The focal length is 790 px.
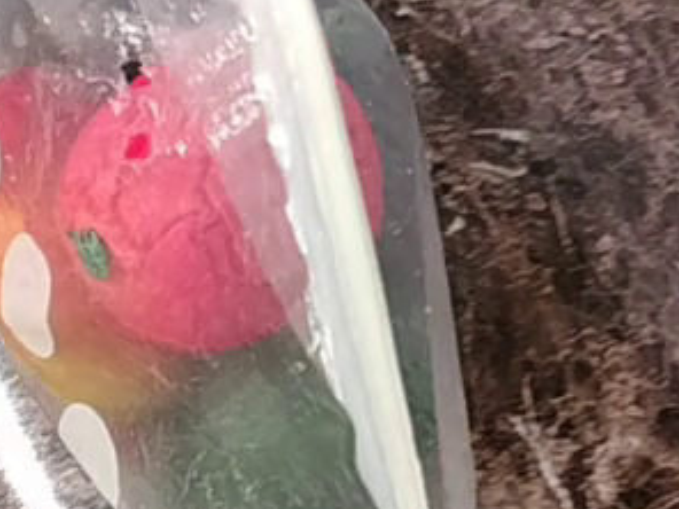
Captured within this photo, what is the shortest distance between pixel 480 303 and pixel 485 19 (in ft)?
0.436

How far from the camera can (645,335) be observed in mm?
313

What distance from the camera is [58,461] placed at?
0.319 metres

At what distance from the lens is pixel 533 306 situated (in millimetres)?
319

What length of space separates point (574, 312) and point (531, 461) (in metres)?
0.065

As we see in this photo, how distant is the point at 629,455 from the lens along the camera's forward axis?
30.3 cm

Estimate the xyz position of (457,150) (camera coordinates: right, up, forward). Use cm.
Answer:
(5.0, 4.5, 33.5)

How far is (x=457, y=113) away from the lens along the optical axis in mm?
339

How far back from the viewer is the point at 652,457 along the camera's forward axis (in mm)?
302

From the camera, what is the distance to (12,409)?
0.325 metres

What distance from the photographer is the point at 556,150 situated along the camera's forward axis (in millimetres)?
333

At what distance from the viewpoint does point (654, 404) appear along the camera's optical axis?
0.306 metres

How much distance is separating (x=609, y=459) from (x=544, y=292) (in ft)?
0.247

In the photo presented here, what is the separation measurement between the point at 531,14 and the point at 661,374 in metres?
0.174

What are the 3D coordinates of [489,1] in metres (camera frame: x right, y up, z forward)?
(0.067, 0.119, 0.351)

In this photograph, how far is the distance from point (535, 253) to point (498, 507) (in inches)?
4.22

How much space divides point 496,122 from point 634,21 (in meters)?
0.088

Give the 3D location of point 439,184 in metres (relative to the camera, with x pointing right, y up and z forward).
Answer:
(0.042, 0.030, 0.333)
